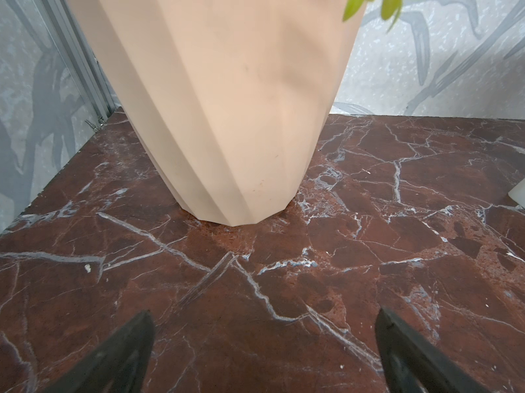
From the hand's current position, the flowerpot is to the left.
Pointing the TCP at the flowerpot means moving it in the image up.
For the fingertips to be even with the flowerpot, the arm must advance 6 cm.
